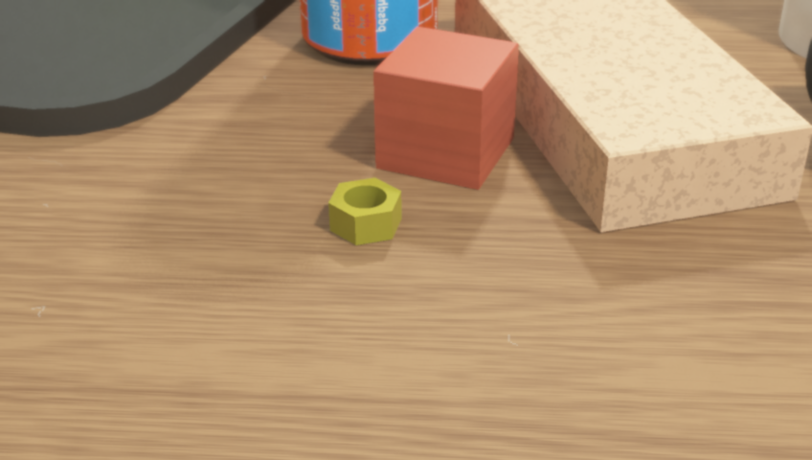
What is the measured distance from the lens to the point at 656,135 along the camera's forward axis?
0.33m

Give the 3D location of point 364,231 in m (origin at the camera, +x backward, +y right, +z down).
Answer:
(-0.333, -0.012, 0.000)

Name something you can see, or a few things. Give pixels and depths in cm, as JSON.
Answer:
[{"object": "nut", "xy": [365, 211], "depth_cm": 33.1}]

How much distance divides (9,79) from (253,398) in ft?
0.66

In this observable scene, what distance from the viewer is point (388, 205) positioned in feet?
1.09

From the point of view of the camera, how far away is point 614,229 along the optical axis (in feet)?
1.11

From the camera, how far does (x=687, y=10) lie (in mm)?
475

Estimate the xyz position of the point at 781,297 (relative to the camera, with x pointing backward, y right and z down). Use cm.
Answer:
(-31.3, 10.3, 1.8)

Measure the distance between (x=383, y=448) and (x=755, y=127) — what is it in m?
0.15

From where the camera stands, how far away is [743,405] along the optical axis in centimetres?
27.8

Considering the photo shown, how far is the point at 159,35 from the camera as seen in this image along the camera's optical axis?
450mm

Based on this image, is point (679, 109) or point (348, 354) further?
point (679, 109)

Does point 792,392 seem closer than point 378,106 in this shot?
Yes

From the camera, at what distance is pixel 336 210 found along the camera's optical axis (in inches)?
13.15

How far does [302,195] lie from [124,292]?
0.07m

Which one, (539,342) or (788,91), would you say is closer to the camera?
(539,342)

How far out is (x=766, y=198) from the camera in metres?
0.35

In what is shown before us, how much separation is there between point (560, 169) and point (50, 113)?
17.1cm
